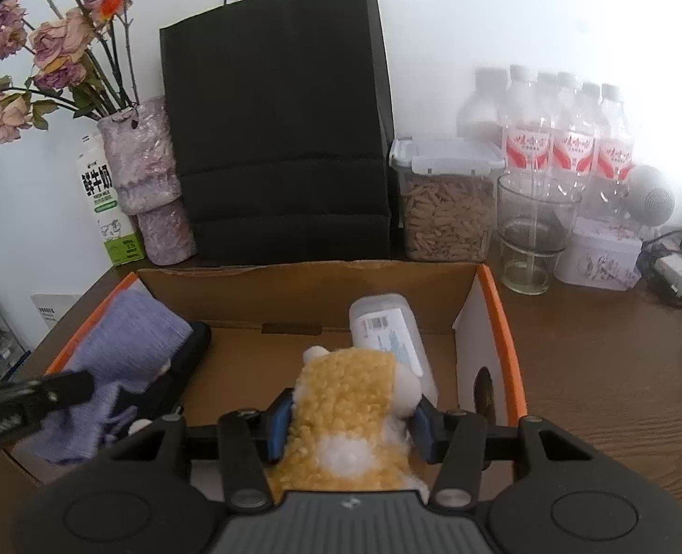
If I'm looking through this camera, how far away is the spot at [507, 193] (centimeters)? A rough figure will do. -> 30cm.
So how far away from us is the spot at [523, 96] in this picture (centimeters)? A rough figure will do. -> 32cm.
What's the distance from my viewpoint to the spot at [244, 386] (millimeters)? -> 265mm.
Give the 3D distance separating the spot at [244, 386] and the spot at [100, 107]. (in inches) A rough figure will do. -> 16in.
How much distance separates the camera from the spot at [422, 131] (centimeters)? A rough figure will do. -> 41cm.
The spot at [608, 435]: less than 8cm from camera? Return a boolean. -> False
